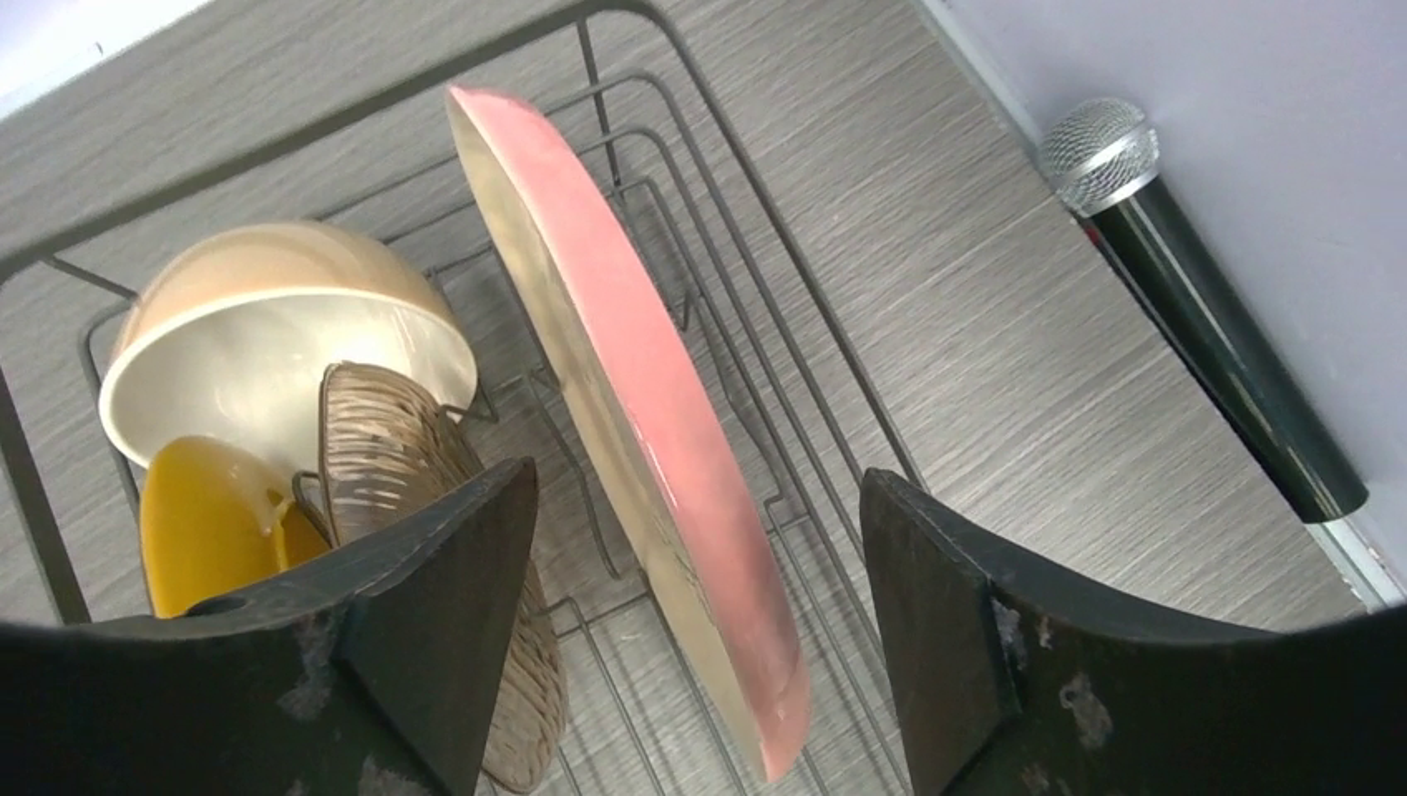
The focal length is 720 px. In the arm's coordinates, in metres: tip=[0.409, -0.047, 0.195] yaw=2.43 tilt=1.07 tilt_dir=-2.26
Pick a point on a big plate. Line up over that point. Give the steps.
Big plate: at (631, 382)
Spot straight below the gripper: (692, 481)
Error right in the image ~ -0.008 m
Error up in the image ~ 0.014 m
Image right, in the arm's axes = (cos(yaw), sin(yaw)) = (cos(2.43), sin(2.43)) = (-0.757, 0.653)
Image up, in the arm's axes = (-sin(yaw), cos(yaw)) = (-0.653, -0.757)
Move = error right * image right + error up * image up = -0.008 * (-0.757, 0.653) + 0.014 * (-0.653, -0.757) = (-0.003, -0.016) m
New position = tip + move = (0.409, -0.047) + (-0.003, -0.016) = (0.406, -0.063) m
Length of the move = sqrt((-0.003)**2 + (-0.016)**2) = 0.016 m
Lined up already (within 0.02 m)? 0.016 < 0.02, so yes
